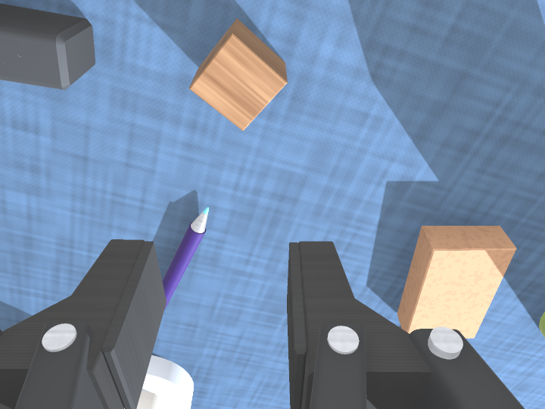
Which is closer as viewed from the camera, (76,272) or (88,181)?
(88,181)

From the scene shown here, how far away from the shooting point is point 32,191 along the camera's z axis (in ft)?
0.78

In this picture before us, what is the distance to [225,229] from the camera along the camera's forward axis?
257 millimetres

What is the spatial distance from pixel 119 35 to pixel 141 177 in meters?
0.08

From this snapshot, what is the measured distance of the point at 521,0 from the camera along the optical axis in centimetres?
18.1

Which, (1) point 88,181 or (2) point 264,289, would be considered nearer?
(1) point 88,181

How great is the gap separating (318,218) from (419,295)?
0.08 metres

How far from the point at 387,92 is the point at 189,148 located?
0.11 m

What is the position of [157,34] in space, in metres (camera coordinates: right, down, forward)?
(-0.054, -0.080, 0.188)

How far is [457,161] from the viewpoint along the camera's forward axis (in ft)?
0.75

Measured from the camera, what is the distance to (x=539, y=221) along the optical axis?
0.26 m

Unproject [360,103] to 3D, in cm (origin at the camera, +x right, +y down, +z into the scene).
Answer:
(4.6, -5.3, 20.9)

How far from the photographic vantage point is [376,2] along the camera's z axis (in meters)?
0.18

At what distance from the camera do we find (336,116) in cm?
21.3

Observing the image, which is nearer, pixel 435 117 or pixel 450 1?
pixel 450 1

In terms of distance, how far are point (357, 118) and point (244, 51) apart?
0.253 feet

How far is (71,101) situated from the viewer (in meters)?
0.21
